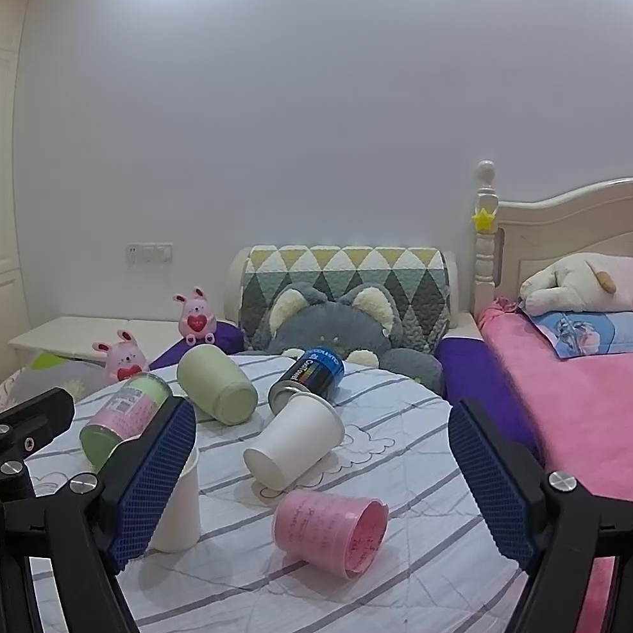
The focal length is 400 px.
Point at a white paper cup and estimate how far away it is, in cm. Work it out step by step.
Pixel: (307, 426)
Endpoints: (271, 419), (315, 463)
Span in the image = sqrt((315 - 271)^2 + (463 - 419)^2) = 62 px
Physical span ≈ 5.8 cm
Depth = focal length * physical span / span in the image = 400 * 5.8 / 62 = 37.4 cm
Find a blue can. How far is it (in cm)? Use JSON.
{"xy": [318, 374], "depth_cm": 46.7}
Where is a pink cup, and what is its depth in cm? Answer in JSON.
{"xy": [335, 533], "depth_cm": 23.0}
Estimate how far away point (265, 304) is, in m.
1.215
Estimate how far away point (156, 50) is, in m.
1.238
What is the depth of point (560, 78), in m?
1.021
